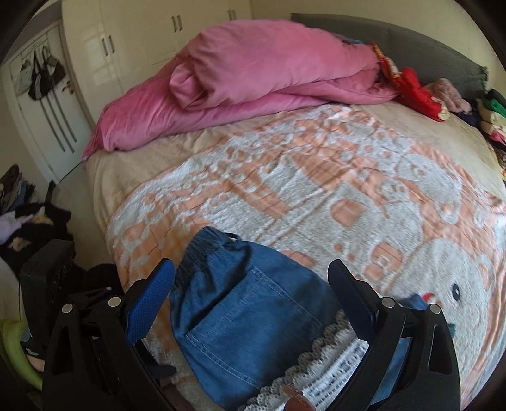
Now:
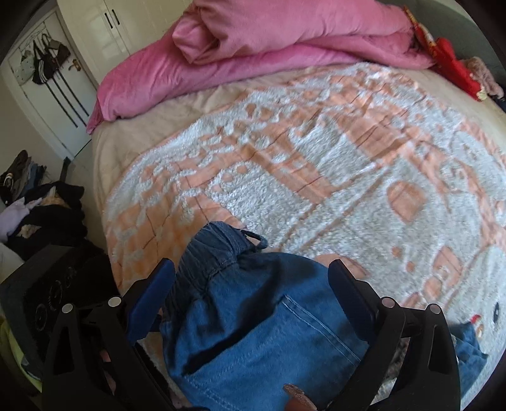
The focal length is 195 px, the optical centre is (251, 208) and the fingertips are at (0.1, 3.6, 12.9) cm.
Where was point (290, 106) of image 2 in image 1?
[260, 149]
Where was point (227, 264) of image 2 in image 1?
[218, 246]
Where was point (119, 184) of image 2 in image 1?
[124, 206]
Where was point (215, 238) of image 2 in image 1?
[209, 234]
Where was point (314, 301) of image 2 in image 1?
[273, 272]
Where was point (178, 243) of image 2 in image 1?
[178, 248]
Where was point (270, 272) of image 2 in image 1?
[243, 252]
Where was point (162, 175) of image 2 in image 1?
[163, 200]
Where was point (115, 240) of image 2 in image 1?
[123, 249]
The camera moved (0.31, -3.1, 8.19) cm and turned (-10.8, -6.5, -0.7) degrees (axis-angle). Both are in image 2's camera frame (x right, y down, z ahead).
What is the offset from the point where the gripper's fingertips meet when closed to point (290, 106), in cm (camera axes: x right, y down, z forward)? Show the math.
In image 1: (260, 149)
Lens distortion: too large to triangulate
Depth by eye ≈ 26.2 cm
Right of the camera ≈ 5.9 cm
Down from the camera ≈ -15.5 cm
From the fingertips = (right, down, depth) - fingertips = (5.9, -15.5, 26.2) - (0.1, 3.6, 12.9) = (5.8, -19.1, 13.3) cm
If I closed now, would that point be between the fingertips? no
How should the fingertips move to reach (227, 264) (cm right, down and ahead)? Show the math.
In image 1: (218, 246)
Lens distortion: small
With the camera's turn undone = (218, 246) rotated by (10.8, 6.5, 0.7) degrees = (241, 208)
Parallax in y = 208 - 264 = -56 px
Pixels from centre = 208 - 208 = 0 px
Depth = (focal length * move down - pixels from centre * move ahead) / parallax = (195 * (-3.1) - 0 * 8.19) / (-56) = (-604.5 - 0) / (-56) = -604.5 / (-56) = 10.8 cm
Right of the camera = (x - centre x) * depth / focal length = (227 - 251) * 10.8 / 195 = -1.3 cm
Down from the camera = (y - centre y) * depth / focal length = (264 - 208) * 10.8 / 195 = 3.1 cm
From the fingertips = (right, down, depth) - fingertips = (-1.3, 3.1, 10.8) - (0.1, 3.6, 12.9) = (-1.4, -0.5, -2.1) cm
If I closed now, would that point be between the fingertips? yes
